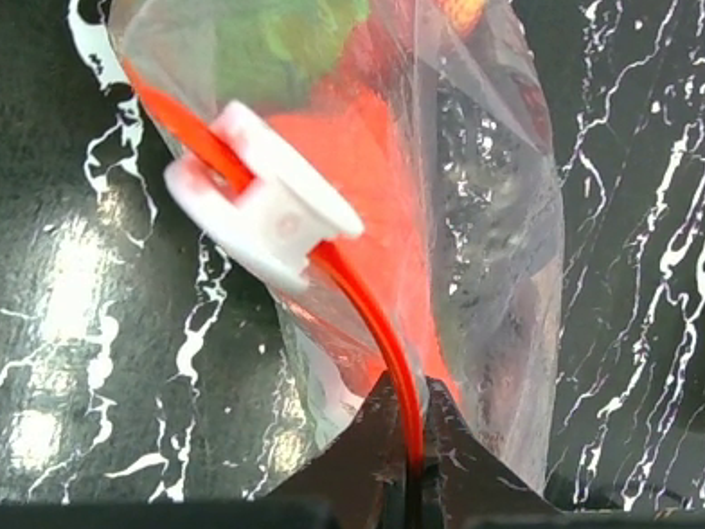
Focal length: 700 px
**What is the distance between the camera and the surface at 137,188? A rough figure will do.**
Around 26 centimeters.

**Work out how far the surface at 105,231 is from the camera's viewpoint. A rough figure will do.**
It's roughly 26 centimeters from the lens.

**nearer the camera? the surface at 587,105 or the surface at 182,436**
That would be the surface at 182,436.

